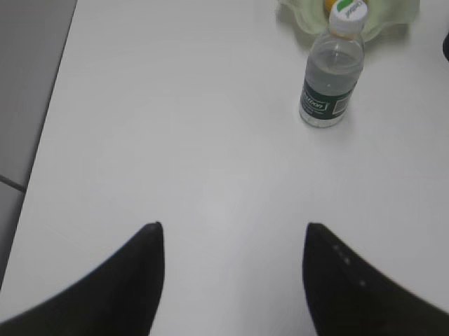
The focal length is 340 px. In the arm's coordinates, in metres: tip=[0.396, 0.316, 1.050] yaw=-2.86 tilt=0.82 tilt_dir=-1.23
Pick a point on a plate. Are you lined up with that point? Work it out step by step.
Plate: pixel (297, 12)
Where the gripper would land if lowered vertically: (245, 303)
Offset right in the image ≈ 0.081 m
Offset up in the image ≈ 0.374 m
Image right, in the arm's axes = (cos(yaw), sin(yaw)) = (cos(-2.86), sin(-2.86)) = (-0.961, -0.278)
Image up, in the arm's axes = (-sin(yaw), cos(yaw)) = (0.278, -0.961)
Move = offset right · image right + offset up · image up = 0.081 · (-0.961, -0.278) + 0.374 · (0.278, -0.961) = (0.026, -0.382) m
New position = tip + move = (0.396, 0.316) + (0.026, -0.382) = (0.422, -0.066) m
Distance to move = √(0.026² + (-0.382)²) = 0.383 m
Lined up (within 0.02 m)? 0.383 ≥ 0.02, so no
